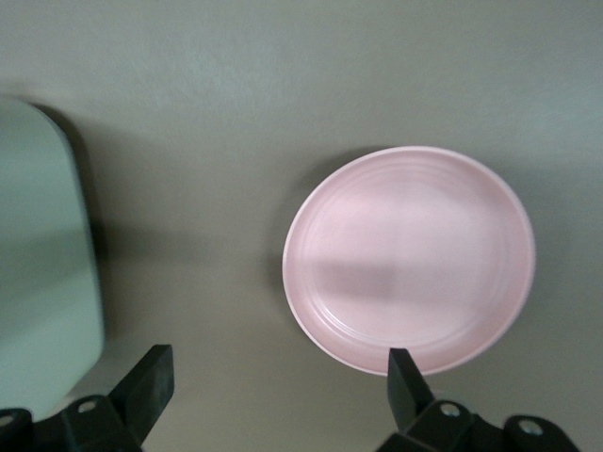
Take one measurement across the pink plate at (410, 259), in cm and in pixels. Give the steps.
Real size ≈ 20.7 cm
Edge pixels: (283, 263), (534, 258)
Size in the image = √((534 - 283)² + (263 - 258)²) = 251 px
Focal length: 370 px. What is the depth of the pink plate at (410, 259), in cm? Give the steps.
Depth = focal length × real size / size in the image = 370 × 20.7 / 251 = 30.5 cm
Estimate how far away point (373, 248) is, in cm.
31.5
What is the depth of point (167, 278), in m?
0.33
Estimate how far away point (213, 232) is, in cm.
31.8
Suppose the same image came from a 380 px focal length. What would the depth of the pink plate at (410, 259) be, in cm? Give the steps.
Depth = focal length × real size / size in the image = 380 × 20.7 / 251 = 31.3 cm
